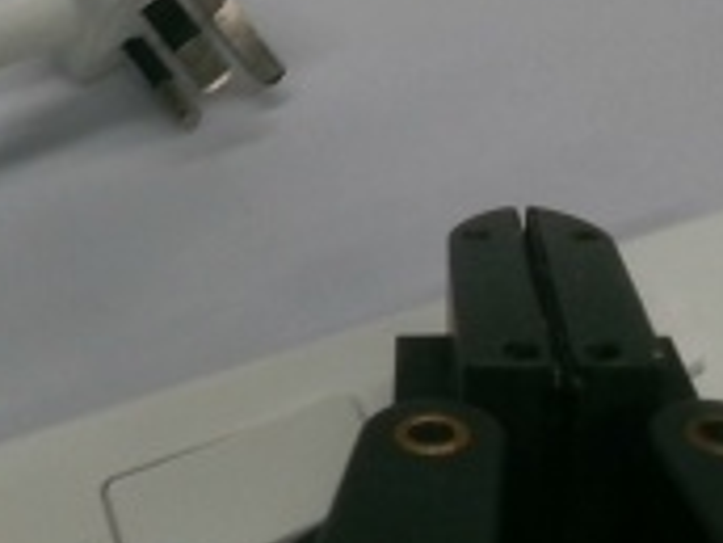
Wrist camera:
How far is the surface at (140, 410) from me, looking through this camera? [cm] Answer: The camera is 10.6cm from the surface at (140, 410).
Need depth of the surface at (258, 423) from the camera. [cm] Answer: Somewhere near 10.6cm.
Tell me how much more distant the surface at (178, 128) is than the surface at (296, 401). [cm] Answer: It's 6.0cm deeper.
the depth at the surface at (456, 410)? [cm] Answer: 7.4cm.
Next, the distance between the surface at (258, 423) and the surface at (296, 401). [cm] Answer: I get 0.5cm.
